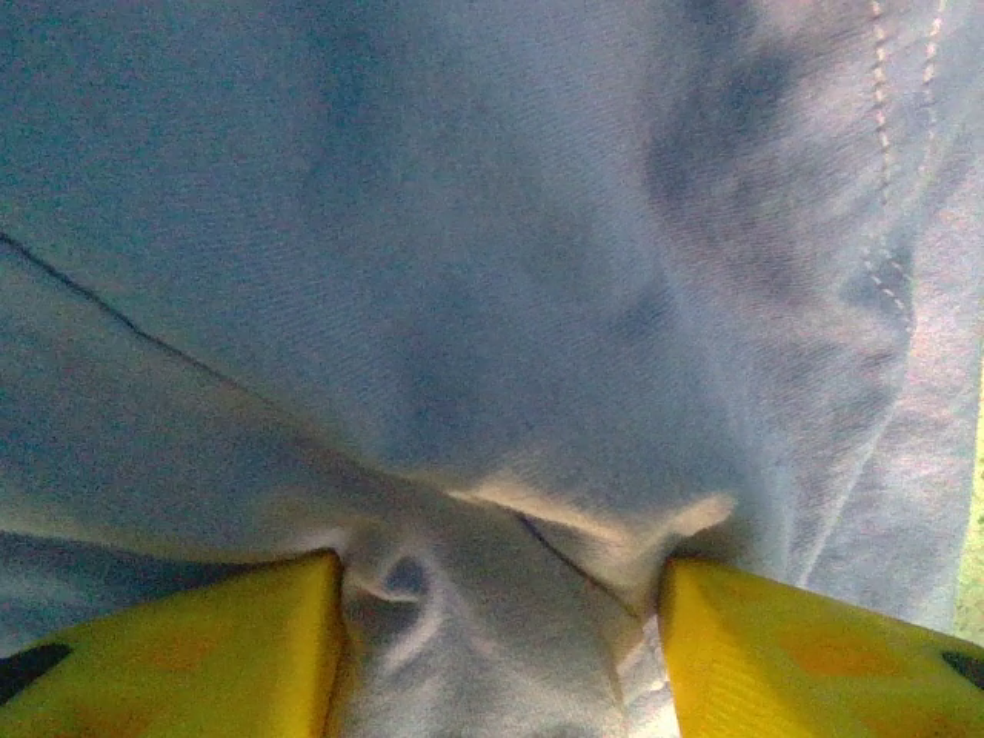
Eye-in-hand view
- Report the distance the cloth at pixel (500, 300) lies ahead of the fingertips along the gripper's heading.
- Around 0.009 metres to go.
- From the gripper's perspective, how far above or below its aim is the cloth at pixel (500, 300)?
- That's 0.044 metres up, gripper frame.
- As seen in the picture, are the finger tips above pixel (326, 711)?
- Yes.
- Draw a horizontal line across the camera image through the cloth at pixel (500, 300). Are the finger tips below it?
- Yes.
